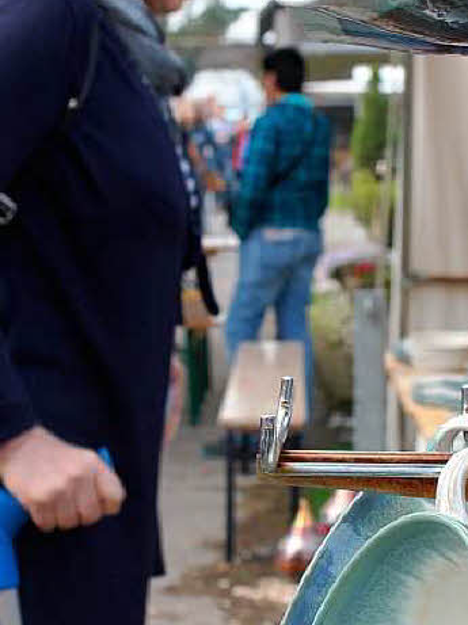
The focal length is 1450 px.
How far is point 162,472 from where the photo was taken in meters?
6.12

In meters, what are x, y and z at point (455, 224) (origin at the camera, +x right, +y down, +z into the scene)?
(0.82, -0.33, 5.33)

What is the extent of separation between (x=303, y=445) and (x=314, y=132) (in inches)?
60.7

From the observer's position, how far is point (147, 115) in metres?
1.61

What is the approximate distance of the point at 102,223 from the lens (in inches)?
61.3

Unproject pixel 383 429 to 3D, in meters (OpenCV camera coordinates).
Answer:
(0.56, 0.43, 5.38)

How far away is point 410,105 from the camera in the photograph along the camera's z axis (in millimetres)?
5329

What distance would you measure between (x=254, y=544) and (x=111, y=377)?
343cm

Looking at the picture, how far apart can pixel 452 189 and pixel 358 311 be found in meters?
0.99

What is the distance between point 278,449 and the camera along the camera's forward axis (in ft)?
2.10

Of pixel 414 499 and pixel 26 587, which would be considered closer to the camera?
pixel 414 499

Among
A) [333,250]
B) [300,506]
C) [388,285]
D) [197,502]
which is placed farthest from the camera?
[333,250]

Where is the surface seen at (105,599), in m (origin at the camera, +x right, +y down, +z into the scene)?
(-0.14, 0.32, 1.61)

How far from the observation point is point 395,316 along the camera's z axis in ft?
18.3

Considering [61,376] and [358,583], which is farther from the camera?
[61,376]

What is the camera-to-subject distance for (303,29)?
2.23 feet

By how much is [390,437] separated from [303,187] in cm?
167

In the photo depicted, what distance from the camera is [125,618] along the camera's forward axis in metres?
1.62

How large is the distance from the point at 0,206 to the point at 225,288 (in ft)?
35.0

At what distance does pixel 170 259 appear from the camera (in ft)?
5.39

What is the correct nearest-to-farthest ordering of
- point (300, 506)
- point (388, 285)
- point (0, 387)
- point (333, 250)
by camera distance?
1. point (0, 387)
2. point (300, 506)
3. point (388, 285)
4. point (333, 250)

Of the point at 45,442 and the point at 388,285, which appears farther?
the point at 388,285

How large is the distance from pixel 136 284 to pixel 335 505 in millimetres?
2177
